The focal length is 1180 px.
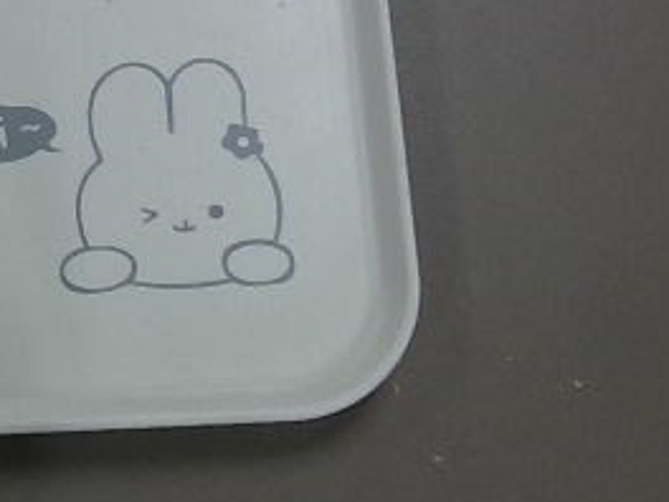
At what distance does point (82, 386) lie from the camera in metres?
0.286

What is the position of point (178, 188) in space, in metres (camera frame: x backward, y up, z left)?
(-0.304, 0.016, 0.040)

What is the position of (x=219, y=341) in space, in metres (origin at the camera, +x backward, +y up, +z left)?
(-0.296, -0.023, 0.029)

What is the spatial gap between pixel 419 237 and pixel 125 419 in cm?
9.1

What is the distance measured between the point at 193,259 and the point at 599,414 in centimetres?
11.0

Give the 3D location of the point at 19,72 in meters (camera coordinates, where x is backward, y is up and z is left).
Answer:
(-0.303, 0.047, 0.083)

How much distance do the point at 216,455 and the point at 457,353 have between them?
6.7 centimetres

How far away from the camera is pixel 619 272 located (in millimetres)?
323

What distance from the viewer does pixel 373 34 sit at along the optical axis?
1.055ft

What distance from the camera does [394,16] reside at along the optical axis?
32.9cm

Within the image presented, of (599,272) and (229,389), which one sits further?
(599,272)

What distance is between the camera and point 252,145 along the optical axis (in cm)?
31.0

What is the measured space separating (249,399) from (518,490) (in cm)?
7.0

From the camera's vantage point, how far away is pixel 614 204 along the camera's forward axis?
328mm

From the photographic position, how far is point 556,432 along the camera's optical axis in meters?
0.308

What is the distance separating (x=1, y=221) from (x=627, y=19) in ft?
0.599

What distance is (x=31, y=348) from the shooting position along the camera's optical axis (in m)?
0.286

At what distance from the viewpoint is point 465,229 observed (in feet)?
1.041

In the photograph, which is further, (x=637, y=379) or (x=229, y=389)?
(x=637, y=379)

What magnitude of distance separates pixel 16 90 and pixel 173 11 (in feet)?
0.157
